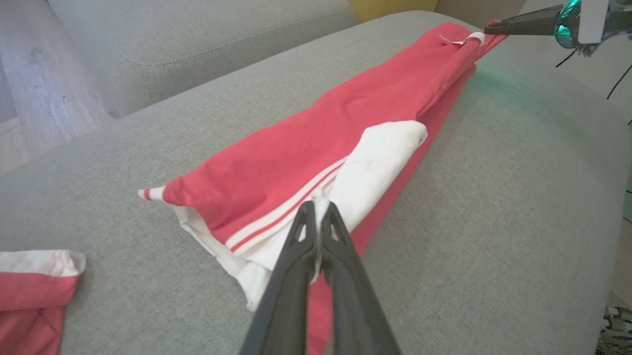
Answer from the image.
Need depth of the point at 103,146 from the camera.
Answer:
About 25.0 cm
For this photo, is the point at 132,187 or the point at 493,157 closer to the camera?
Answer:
The point at 132,187
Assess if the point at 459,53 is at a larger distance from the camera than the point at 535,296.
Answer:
Yes
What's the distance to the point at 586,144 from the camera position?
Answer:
About 32.2 cm
